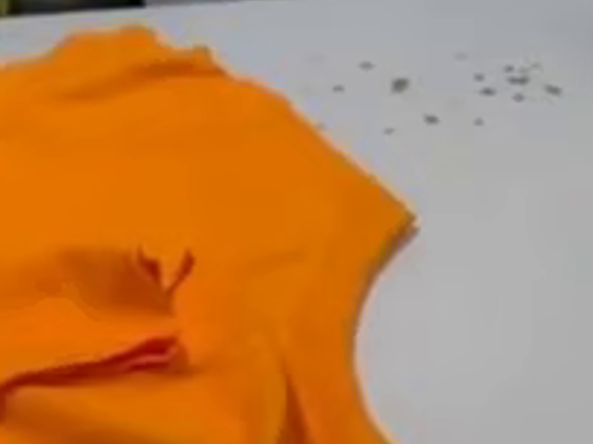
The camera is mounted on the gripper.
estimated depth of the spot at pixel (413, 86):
468 mm
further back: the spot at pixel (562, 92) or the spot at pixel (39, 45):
the spot at pixel (39, 45)
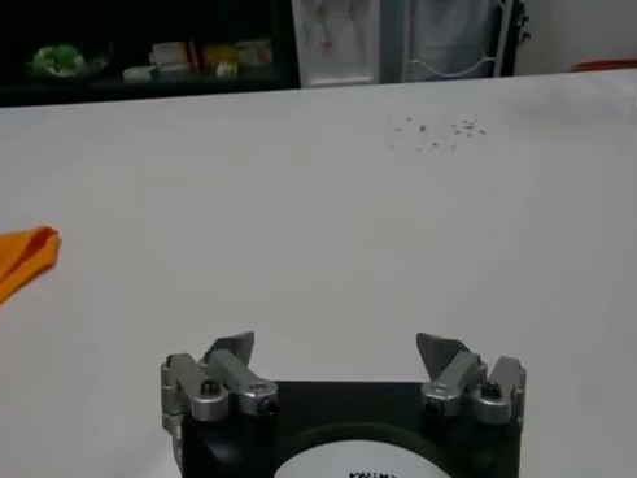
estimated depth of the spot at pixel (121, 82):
1796 mm
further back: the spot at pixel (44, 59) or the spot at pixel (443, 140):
the spot at pixel (44, 59)
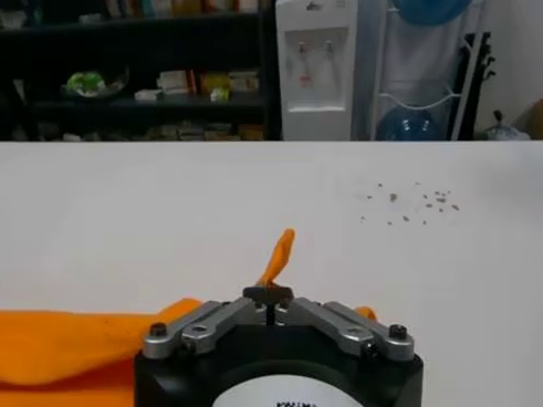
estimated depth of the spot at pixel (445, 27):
1644 mm
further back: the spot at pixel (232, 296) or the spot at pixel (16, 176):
the spot at pixel (16, 176)
